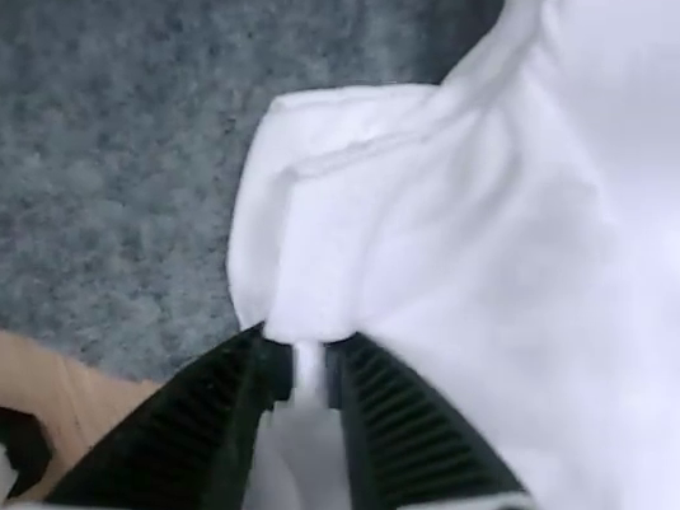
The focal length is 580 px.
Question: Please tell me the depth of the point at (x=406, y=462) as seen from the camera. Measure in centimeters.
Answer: 9.0

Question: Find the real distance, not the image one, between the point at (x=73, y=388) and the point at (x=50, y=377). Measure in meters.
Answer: 0.006

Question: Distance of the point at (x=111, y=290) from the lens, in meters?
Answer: 0.122

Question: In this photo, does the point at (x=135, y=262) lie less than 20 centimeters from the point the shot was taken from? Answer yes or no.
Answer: yes

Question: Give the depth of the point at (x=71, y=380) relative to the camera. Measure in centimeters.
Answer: 13.0

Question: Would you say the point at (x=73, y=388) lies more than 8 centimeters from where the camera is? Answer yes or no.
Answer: yes

